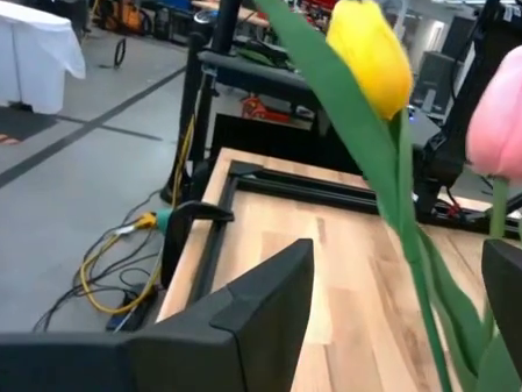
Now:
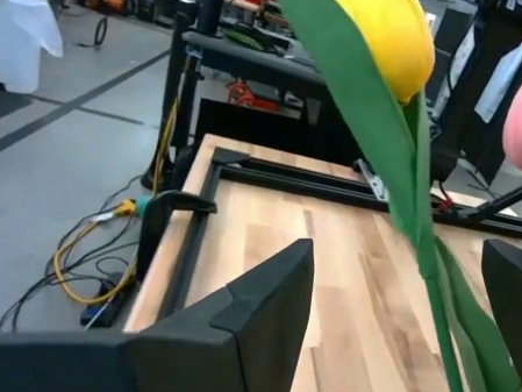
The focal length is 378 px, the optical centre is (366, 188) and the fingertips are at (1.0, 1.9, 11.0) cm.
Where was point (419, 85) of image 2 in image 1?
[399, 105]
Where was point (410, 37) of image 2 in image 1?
[390, 68]
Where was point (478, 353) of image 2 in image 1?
[458, 333]
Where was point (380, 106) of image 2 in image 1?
[367, 124]
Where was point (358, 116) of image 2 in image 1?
[350, 133]
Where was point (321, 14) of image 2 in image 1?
[316, 55]
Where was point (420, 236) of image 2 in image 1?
[403, 230]
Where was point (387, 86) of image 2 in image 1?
[372, 108]
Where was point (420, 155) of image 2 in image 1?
[401, 163]
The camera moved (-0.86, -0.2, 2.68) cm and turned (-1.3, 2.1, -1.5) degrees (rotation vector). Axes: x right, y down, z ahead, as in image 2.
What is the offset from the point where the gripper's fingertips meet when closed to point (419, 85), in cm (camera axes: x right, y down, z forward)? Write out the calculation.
In image 1: (399, 105)
Lens distortion: small
Without the rotation = (399, 105) rotated by (1.3, -2.1, 1.5) degrees = (387, 97)
Shift in x = 387 − 419 = -32 px
Pixels from centre = 387 − 366 = 21 px
Depth = (focal length × move right − pixels from centre × move ahead) ÷ shift = (378 × (-0.86) − 21 × 2.68) ÷ (-32) = (-325.08 − 56.28) ÷ (-32) = -381.36 ÷ (-32) = 11.9 cm
Right of the camera = (x − centre x) × depth ÷ focal length = (419 − 366) × 11.9 ÷ 378 = 1.7 cm
Down from the camera = (y − centre y) × depth ÷ focal length = (85 − 188) × 11.9 ÷ 378 = -3.2 cm
From the fingertips = (right, down, depth) − fingertips = (1.7, -3.2, 11.9) − (1.0, 1.9, 11.0) = (0.7, -5.1, 0.9) cm
Would the fingertips close on that exact spot? no
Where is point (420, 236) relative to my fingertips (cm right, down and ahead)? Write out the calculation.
In image 1: (403, 230)
Lens distortion: small
Without the rotation = (403, 230) rotated by (1.3, -2.1, 1.5) degrees = (388, 222)
Shift in x = 388 − 420 = -32 px
Pixels from centre = 388 − 366 = 22 px
Depth = (focal length × move right − pixels from centre × move ahead) ÷ shift = (378 × (-0.86) − 22 × 2.68) ÷ (-32) = (-325.08 − 58.96) ÷ (-32) = -384.04 ÷ (-32) = 12.0 cm
Right of the camera = (x − centre x) × depth ÷ focal length = (420 − 366) × 12.0 ÷ 378 = 1.7 cm
Down from the camera = (y − centre y) × depth ÷ focal length = (236 − 188) × 12.0 ÷ 378 = 1.5 cm
From the fingertips = (right, down, depth) − fingertips = (1.7, 1.5, 12.0) − (1.0, 1.9, 11.0) = (0.7, -0.4, 1.0) cm
Would the fingertips close on that exact spot? maybe
